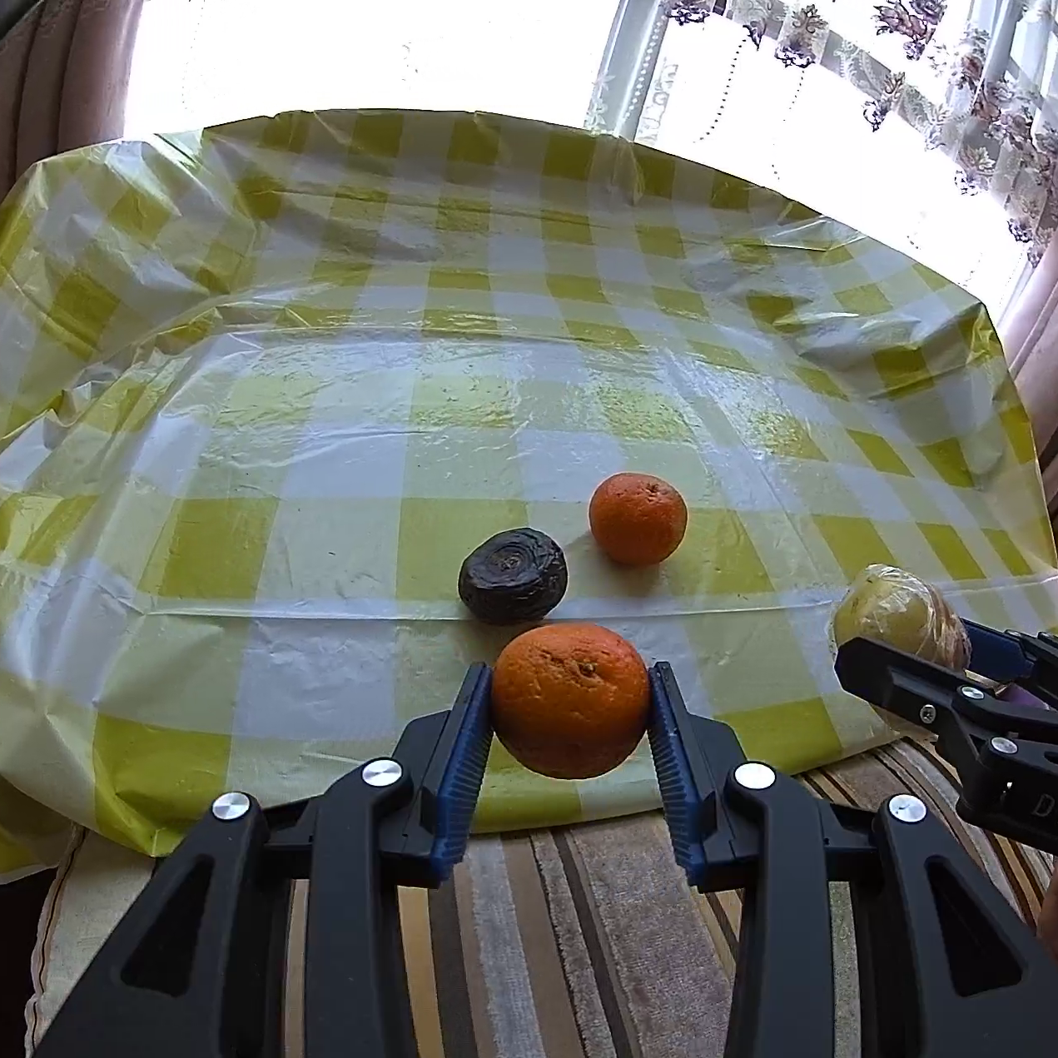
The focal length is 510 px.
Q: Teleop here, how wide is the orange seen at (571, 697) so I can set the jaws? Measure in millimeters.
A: ~34 millimeters.
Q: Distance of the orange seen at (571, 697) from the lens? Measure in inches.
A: ~4.0 inches.
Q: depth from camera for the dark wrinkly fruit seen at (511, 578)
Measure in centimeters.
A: ~17.2 centimeters.
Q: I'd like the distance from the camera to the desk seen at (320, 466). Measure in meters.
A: ~0.220 meters.
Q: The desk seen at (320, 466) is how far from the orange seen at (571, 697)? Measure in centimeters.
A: ~18.3 centimeters.
